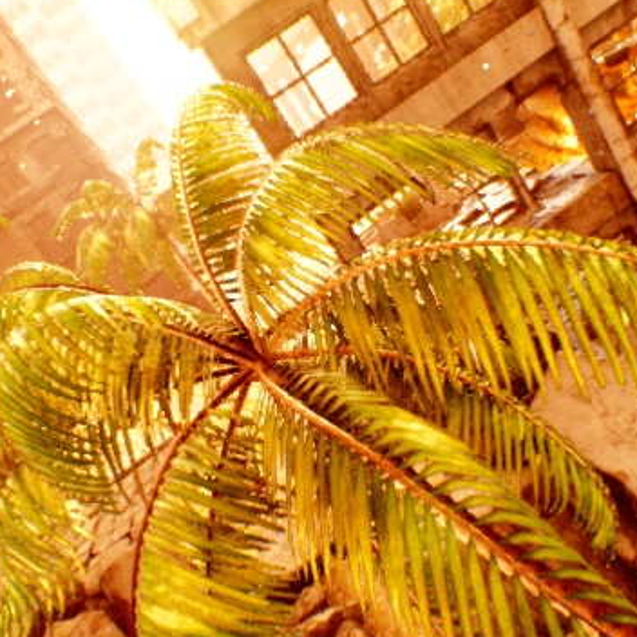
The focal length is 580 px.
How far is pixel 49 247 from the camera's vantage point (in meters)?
32.7

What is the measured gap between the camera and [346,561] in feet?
38.9

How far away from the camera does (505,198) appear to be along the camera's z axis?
40.1 feet

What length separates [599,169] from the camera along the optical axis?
1037 cm

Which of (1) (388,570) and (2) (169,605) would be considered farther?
(2) (169,605)

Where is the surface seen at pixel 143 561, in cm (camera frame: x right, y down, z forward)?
(-102, 141, 337)

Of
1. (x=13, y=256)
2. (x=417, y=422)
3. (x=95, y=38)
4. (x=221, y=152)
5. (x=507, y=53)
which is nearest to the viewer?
(x=417, y=422)

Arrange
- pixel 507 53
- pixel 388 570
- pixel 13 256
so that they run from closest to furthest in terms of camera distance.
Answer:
1. pixel 388 570
2. pixel 507 53
3. pixel 13 256

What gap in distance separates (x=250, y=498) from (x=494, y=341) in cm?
179

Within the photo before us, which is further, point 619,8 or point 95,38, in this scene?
point 95,38

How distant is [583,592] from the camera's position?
249 centimetres

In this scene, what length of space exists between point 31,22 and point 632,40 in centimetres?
6623

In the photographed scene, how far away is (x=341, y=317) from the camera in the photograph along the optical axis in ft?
13.4

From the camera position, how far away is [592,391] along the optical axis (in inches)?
360

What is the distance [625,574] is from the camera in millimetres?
8307

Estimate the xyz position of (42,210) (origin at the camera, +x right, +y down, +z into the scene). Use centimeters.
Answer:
(-1389, -543, 2860)

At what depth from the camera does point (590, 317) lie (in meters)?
3.40

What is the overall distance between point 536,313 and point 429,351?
0.67 meters

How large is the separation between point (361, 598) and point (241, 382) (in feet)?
6.17

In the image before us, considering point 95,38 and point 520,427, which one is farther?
point 95,38

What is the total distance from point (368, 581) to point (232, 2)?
7825mm

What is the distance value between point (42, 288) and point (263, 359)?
6.39 ft

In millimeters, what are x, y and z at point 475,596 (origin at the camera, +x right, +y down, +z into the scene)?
(712, 1268, 2694)
